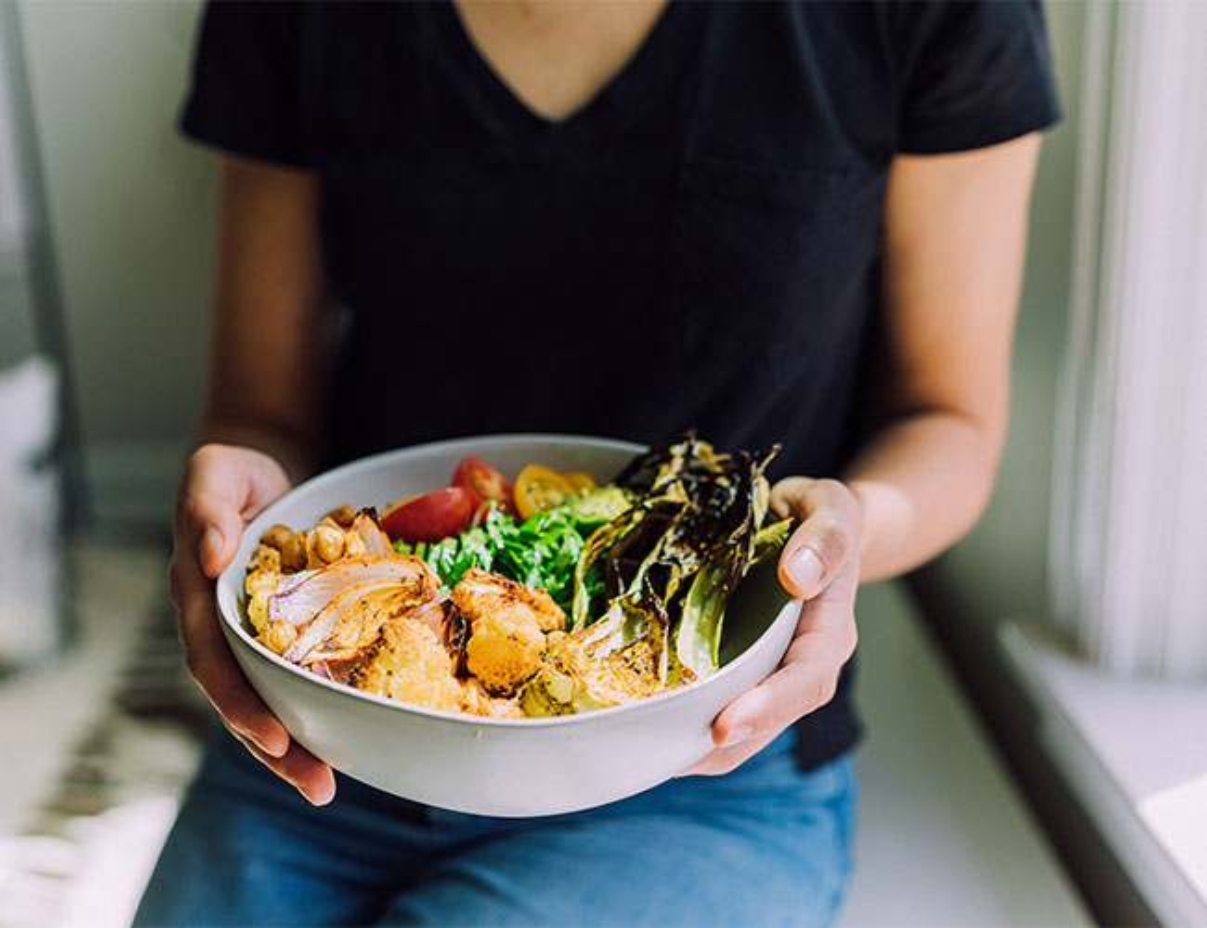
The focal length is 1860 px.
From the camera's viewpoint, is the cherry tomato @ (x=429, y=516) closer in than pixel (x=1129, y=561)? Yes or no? yes
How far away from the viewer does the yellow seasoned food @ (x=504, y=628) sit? ~65.2 centimetres
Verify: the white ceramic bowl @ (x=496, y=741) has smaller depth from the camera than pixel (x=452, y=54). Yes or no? yes
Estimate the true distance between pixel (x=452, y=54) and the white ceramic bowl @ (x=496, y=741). ~40.0 centimetres
